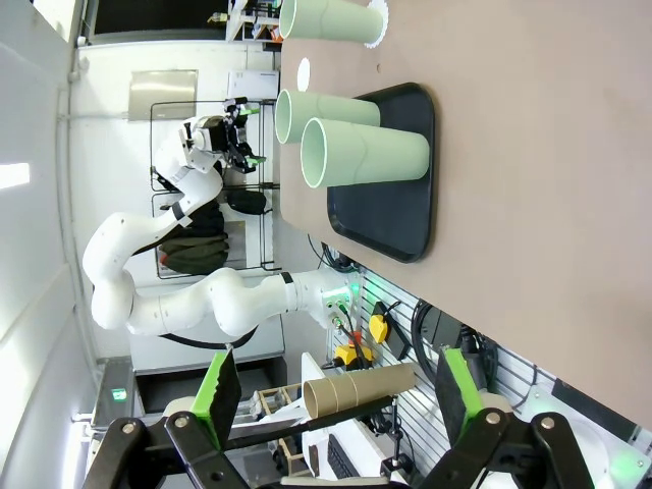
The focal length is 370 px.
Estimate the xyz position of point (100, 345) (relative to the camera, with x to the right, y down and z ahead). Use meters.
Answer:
(-3.064, 1.230, 4.199)

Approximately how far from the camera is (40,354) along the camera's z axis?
101.54 inches

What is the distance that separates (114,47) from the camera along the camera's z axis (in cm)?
344.2

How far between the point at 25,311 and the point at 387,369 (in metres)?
3.281

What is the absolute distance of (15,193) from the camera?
2.397m

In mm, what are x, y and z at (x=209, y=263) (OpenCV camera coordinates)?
(-1326, 97, 3984)

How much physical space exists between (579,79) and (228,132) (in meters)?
0.627

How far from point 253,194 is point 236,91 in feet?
4.016

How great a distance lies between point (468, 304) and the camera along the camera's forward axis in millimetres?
434

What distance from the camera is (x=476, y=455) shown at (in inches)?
3.50

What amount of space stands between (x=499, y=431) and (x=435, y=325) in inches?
24.97

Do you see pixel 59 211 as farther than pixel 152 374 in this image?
No

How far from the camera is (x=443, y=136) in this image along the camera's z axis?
44.5 cm

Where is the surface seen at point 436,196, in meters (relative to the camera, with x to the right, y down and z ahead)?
(0.146, -0.079, 0.474)

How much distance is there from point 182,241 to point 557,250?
394.2 centimetres

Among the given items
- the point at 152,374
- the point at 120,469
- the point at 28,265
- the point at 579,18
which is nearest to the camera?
the point at 120,469

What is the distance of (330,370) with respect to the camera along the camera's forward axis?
43.49 inches

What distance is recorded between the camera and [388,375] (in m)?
0.790

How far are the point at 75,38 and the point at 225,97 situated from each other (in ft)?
7.558

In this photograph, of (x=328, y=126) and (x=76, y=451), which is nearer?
(x=328, y=126)

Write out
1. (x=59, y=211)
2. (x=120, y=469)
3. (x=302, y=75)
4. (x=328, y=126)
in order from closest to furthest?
(x=120, y=469)
(x=328, y=126)
(x=302, y=75)
(x=59, y=211)

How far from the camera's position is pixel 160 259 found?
3862mm

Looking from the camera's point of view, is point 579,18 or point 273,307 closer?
point 579,18
